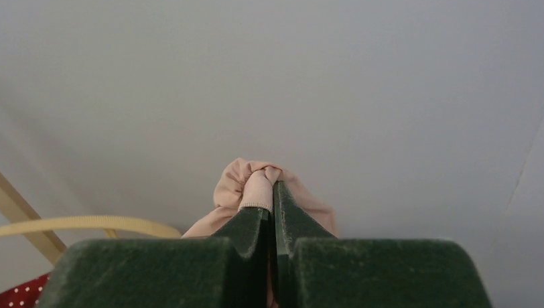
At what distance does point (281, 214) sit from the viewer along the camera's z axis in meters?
0.10

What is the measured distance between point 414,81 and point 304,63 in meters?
0.11

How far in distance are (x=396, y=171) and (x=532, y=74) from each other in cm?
15.7

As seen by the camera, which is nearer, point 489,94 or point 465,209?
point 489,94

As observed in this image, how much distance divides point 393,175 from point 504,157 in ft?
0.40

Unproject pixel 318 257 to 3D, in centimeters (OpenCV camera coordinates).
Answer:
(0.5, 1.2, 3.3)

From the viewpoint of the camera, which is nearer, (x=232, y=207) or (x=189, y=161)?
(x=232, y=207)

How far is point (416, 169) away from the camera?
34.6 centimetres

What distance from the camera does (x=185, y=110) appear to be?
1.052ft

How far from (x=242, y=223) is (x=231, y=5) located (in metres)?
0.23

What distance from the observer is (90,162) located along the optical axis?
0.37m

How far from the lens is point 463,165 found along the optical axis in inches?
13.22

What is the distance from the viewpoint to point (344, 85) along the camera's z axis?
29.3cm

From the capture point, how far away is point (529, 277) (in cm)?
36.4

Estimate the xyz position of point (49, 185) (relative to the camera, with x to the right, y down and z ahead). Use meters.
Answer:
(-0.309, 0.044, 0.401)

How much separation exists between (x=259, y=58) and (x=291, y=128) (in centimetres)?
8.3

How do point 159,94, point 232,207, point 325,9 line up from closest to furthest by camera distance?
point 232,207
point 325,9
point 159,94

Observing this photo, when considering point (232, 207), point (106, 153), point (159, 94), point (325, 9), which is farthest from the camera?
point (106, 153)

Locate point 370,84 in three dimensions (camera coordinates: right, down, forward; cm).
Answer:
(9.8, -7.0, 29.0)

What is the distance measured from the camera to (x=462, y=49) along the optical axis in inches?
10.44

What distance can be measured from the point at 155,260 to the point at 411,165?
358mm

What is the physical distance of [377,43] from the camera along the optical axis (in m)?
0.27

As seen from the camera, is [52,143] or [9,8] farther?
[52,143]
